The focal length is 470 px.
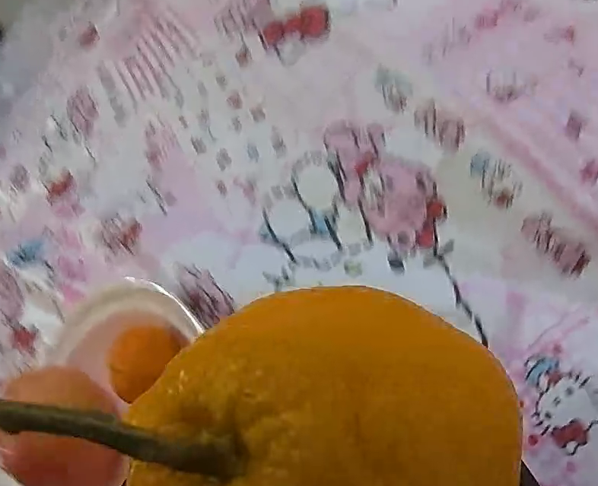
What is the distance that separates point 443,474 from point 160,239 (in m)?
0.25

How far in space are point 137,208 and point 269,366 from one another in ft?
0.89

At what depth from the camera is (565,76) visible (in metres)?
0.17

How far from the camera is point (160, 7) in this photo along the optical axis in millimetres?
412

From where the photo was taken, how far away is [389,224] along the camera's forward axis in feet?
0.68

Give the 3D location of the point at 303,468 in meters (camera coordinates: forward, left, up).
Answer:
(0.060, 0.000, -0.031)

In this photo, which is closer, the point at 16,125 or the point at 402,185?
the point at 402,185

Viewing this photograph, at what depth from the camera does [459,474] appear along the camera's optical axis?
0.07m

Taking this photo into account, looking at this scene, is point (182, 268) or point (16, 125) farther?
point (16, 125)

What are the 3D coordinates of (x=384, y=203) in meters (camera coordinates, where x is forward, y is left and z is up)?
(0.210, -0.038, 0.018)

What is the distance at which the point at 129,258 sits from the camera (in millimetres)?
297

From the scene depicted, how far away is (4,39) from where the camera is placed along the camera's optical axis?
3.516ft

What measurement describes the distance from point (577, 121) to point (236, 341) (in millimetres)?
163

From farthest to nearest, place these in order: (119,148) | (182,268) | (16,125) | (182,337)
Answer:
(16,125)
(119,148)
(182,268)
(182,337)

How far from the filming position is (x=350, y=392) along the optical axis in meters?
0.07

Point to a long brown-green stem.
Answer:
(96, 429)

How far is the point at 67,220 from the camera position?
0.37 m

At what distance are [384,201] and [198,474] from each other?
165 mm
